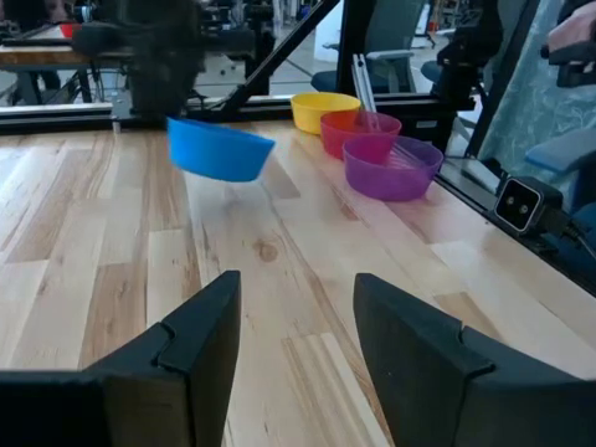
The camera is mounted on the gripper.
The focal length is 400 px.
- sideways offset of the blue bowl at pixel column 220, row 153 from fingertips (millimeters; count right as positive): -54
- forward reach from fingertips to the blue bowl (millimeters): 296
